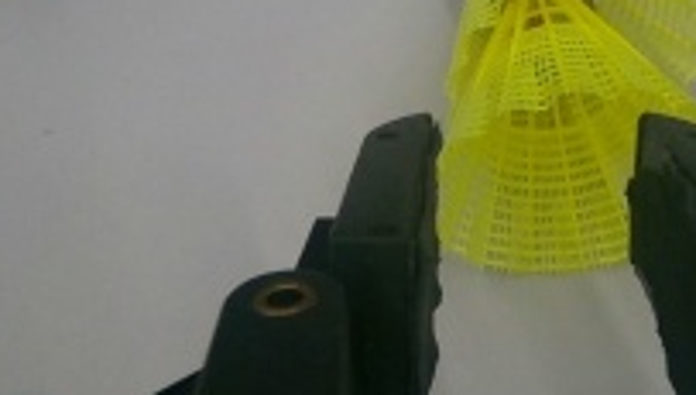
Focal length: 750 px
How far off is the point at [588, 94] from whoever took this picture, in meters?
About 0.155 m.
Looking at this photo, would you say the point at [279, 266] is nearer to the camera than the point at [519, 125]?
No.
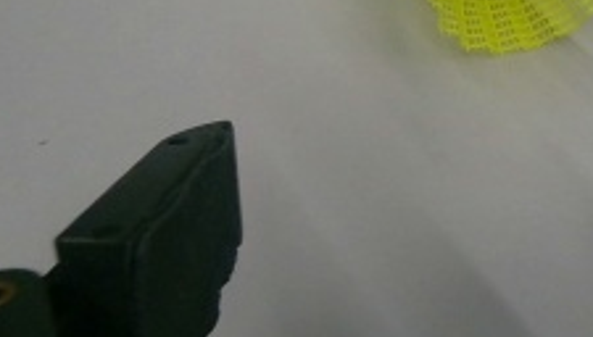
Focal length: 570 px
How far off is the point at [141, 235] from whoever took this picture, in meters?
About 0.067 m.
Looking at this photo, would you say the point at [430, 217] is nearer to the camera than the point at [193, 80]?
Yes.
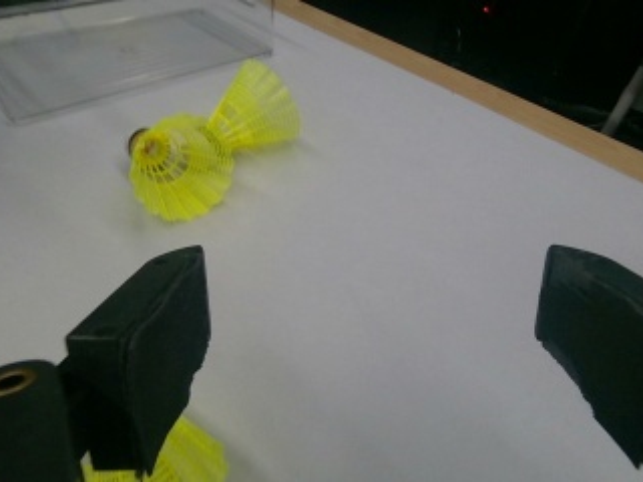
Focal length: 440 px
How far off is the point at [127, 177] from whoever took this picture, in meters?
About 0.299 m.
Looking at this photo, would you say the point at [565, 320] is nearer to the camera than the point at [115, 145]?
Yes.
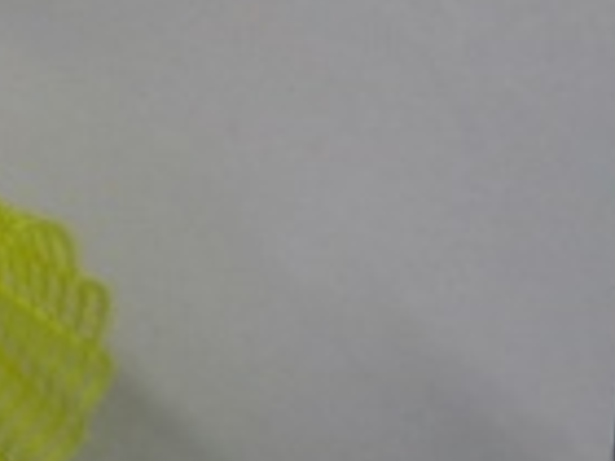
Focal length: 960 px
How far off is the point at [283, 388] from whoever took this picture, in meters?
About 0.153 m.
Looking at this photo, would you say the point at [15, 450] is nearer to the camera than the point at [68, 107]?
Yes.
